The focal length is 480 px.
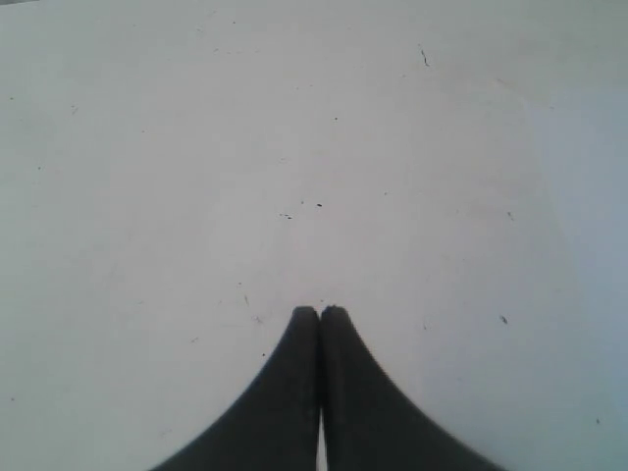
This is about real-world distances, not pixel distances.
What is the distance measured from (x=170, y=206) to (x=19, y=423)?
0.146m

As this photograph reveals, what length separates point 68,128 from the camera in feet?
1.308

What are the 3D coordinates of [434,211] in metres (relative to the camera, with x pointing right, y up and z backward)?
(0.075, 0.001, -0.297)

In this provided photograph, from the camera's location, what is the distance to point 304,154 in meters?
0.349

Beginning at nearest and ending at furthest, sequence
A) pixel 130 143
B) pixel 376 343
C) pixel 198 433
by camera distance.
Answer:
pixel 198 433 < pixel 376 343 < pixel 130 143

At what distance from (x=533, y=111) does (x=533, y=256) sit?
0.148m

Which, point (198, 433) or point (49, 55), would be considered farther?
point (49, 55)

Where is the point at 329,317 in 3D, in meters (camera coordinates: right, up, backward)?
(0.004, -0.023, -0.108)

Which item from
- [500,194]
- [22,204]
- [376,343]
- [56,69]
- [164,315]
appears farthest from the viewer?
[56,69]

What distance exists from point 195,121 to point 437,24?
0.849 ft

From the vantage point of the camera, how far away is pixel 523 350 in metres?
0.227

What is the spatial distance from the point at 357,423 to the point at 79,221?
0.298 metres

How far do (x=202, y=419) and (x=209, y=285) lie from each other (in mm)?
75

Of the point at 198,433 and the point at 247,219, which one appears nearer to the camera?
the point at 198,433

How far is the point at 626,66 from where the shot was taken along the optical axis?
0.401 metres

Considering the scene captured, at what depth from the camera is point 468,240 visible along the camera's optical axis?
0.910 feet

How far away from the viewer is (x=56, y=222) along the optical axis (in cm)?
32.2

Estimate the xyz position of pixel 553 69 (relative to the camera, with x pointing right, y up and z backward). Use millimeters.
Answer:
(201, 120, -406)

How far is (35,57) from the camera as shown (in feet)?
1.605

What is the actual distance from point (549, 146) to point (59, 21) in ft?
1.738

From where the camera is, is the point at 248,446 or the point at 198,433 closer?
the point at 248,446

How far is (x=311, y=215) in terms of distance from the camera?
0.304 meters

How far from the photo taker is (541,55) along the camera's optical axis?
423 millimetres
